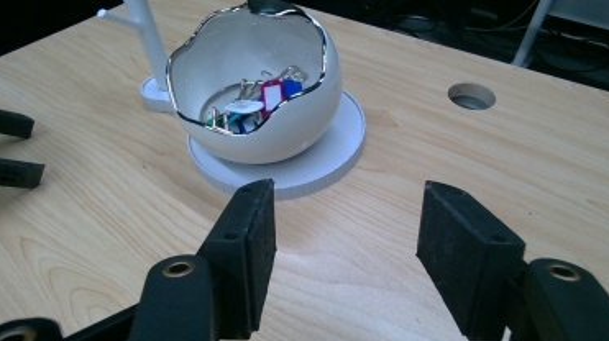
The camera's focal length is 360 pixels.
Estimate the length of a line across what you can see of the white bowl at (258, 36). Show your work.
True span ≈ 12.7 cm
Opposite edges: (198, 142), (317, 22)
Span in pixels = √((317 - 198)² + (142 - 22)²) = 169 px
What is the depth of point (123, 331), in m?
0.07
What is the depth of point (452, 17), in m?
1.55
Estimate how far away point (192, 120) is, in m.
0.26
